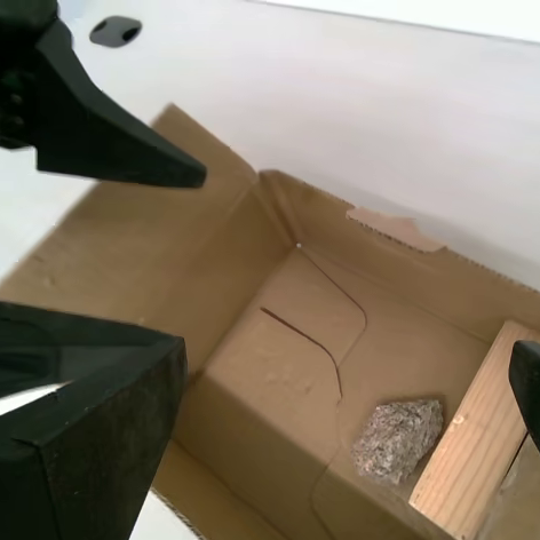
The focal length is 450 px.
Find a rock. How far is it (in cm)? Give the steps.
Position in the image: (400, 431)
Edge pixels: (373, 479), (421, 399)
Size in the image = √((421 - 373)² + (479 - 399)²) = 93 px
True size ≈ 6.4 cm
Depth = focal length × true size / size in the image = 450 × 6.4 / 93 = 31.0 cm
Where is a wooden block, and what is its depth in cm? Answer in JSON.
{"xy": [459, 483], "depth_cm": 24.0}
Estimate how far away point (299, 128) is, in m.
0.482
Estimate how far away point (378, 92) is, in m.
0.476
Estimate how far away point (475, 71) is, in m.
0.455
